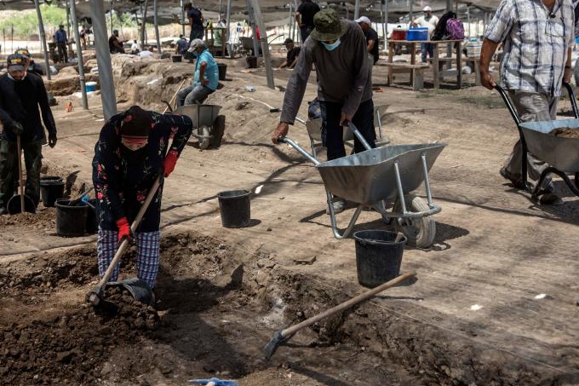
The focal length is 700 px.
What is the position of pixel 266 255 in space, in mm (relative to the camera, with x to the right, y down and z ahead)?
(-171, 465, 5236)

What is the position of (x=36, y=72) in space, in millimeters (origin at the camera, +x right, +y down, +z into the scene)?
(-2969, -1417, 7987)

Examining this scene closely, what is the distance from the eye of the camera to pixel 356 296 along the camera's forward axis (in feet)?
13.8

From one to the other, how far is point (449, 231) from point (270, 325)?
5.06ft

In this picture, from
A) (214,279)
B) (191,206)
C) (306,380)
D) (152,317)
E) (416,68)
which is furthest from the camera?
(416,68)

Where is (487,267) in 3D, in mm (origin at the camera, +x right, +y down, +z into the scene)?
(1245, 471, 4479)

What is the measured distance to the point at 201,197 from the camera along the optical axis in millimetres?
7180

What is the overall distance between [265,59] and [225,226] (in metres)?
6.59

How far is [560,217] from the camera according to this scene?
5.43 meters

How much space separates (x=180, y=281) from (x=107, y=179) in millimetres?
1405

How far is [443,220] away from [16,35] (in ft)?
211

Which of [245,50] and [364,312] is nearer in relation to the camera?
[364,312]

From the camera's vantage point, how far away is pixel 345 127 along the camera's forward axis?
21.3 feet

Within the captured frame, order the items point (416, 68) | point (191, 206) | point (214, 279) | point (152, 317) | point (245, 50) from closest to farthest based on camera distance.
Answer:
point (152, 317) → point (214, 279) → point (191, 206) → point (416, 68) → point (245, 50)

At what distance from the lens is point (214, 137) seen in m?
10.3

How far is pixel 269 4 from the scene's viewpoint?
2851cm

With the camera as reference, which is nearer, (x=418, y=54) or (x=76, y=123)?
(x=76, y=123)

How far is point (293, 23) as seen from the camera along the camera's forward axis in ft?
100

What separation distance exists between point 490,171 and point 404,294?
10.9 ft

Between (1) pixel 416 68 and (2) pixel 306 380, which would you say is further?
(1) pixel 416 68

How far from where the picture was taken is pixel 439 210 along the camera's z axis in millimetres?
4595

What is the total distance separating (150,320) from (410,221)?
1942 millimetres

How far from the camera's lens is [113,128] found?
4.40 metres
